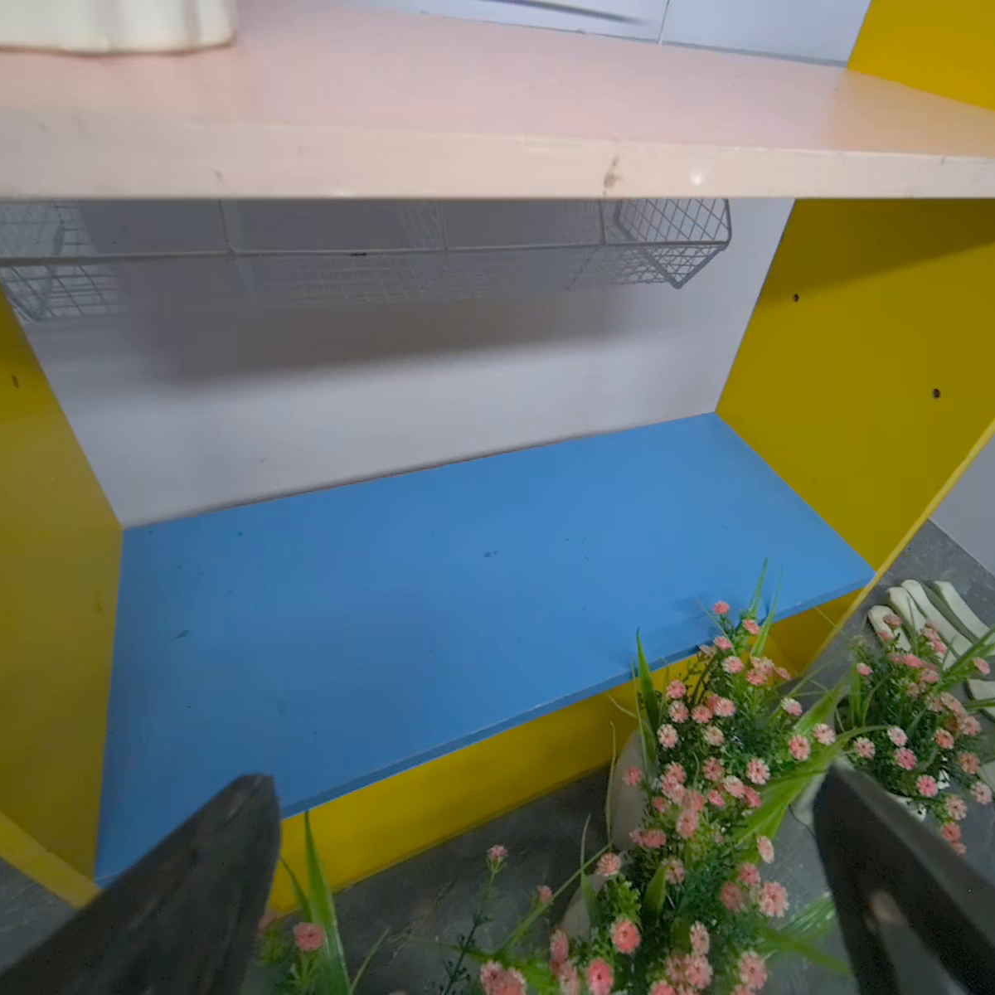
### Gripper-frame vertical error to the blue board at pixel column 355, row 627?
13.2 cm down

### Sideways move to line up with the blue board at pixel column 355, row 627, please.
10.8 cm to the left

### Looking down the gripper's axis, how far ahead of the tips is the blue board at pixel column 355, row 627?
Roughly 20.2 cm

